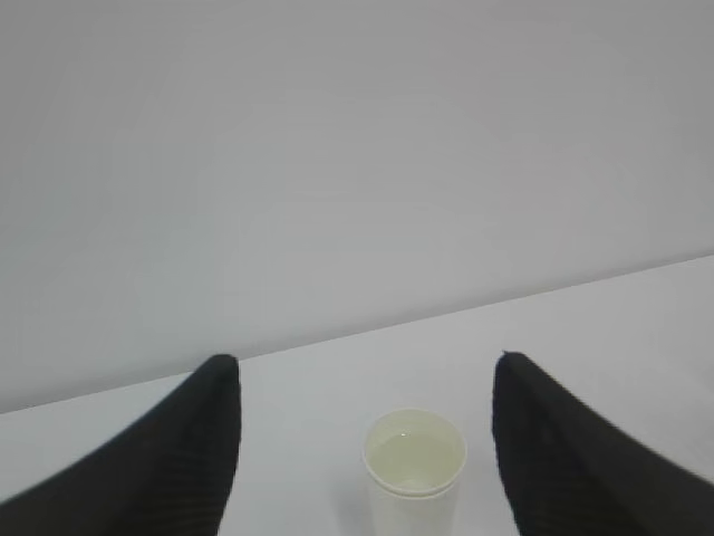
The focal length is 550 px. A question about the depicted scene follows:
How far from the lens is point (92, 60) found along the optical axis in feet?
1.431

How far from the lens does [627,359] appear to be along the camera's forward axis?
574mm

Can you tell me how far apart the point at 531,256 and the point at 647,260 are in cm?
19.0

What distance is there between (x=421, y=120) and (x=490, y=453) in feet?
1.035

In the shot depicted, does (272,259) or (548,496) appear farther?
(272,259)

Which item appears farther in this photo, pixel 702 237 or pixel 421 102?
pixel 702 237

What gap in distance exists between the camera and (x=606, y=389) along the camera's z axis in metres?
0.531

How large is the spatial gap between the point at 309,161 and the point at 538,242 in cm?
31.6

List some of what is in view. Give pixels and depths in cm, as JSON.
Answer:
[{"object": "paper cup", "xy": [412, 469], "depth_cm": 40.1}]

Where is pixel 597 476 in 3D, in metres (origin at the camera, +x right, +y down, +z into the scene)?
(0.032, 0.030, 0.073)

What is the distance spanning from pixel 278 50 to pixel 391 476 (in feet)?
1.155

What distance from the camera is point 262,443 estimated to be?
0.485 m

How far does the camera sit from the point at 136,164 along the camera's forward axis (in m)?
0.487

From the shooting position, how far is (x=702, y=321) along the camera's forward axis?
2.083 ft

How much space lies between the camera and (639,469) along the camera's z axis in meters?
0.075

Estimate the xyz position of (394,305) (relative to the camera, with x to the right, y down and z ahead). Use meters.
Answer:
(0.045, 0.067, 0.658)

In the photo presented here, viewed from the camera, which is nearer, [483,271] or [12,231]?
[12,231]

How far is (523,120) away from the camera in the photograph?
584 millimetres
